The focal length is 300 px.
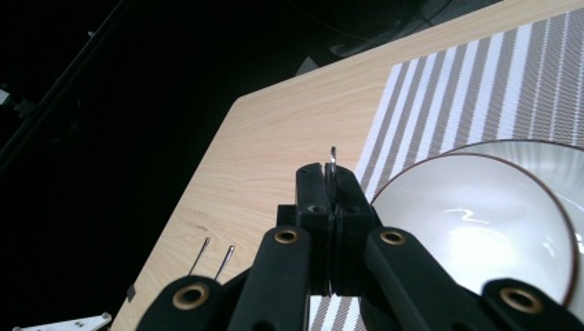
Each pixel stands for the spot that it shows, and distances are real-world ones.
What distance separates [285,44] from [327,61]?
28.0cm

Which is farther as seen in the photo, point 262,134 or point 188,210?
point 188,210

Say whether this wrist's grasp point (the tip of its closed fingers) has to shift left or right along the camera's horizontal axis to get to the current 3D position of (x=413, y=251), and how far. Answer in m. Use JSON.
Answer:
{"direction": "right", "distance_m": 0.018}

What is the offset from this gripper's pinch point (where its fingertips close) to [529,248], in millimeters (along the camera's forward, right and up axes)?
(40, 113, -36)

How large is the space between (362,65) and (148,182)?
101.6cm

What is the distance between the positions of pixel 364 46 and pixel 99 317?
1.66m

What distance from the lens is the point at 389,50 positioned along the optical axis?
42.8 cm

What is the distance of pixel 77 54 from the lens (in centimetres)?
101.4

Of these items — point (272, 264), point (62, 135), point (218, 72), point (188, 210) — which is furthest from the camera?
point (218, 72)

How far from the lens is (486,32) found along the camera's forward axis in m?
0.32

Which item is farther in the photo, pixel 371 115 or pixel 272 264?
pixel 371 115

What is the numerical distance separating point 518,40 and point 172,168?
1192mm

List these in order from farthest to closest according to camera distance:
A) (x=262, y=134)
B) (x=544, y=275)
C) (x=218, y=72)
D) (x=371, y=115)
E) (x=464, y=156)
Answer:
(x=218, y=72), (x=262, y=134), (x=371, y=115), (x=464, y=156), (x=544, y=275)

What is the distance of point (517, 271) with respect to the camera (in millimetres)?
157

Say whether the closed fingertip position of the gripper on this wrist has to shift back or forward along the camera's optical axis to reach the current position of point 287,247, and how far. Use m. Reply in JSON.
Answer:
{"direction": "back", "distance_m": 0.045}

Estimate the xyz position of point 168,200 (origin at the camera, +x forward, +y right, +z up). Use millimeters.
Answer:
(1228, -504, -145)

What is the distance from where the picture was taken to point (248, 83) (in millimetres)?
1426

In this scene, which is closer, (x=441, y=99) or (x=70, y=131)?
(x=441, y=99)

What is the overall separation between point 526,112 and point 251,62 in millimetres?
1318

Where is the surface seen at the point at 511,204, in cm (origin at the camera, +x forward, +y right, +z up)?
(17.0, 12.6, -2.3)

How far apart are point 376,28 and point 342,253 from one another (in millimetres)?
1734

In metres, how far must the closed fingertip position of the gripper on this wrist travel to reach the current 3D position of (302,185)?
0.02

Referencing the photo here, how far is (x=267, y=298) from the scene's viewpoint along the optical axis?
5.3cm

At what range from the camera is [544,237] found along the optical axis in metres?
0.14

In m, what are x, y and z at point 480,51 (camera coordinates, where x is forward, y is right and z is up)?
(0.313, 0.199, 0.120)

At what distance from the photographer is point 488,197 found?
7.20 inches

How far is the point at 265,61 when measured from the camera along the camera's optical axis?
1.47m
